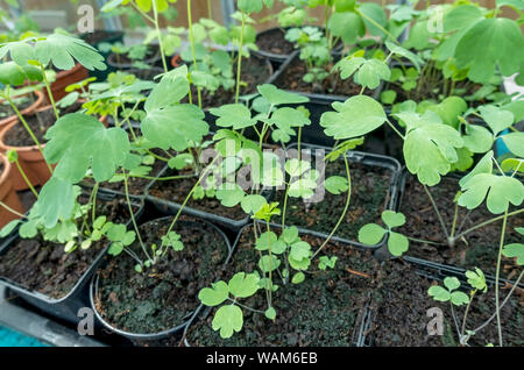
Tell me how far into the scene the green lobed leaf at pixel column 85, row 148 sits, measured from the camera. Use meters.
About 0.254 m.
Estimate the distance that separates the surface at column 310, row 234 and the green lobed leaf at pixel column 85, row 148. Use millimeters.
About 147 mm.
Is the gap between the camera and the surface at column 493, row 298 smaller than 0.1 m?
No.
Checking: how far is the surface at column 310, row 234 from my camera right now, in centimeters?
About 32.7 cm.
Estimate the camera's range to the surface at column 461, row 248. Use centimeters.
About 32.3 cm.
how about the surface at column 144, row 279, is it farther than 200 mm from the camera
Yes.
